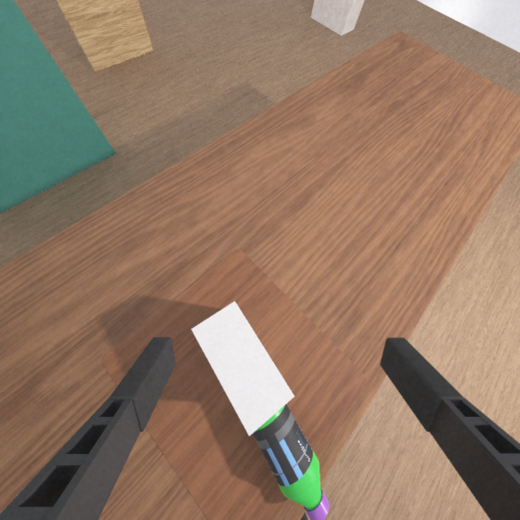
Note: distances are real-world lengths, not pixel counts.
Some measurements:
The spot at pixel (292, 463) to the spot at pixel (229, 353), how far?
16 centimeters.
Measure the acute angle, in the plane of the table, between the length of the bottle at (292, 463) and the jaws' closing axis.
58°.
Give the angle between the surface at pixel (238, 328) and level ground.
0°.
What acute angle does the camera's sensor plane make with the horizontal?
22°.
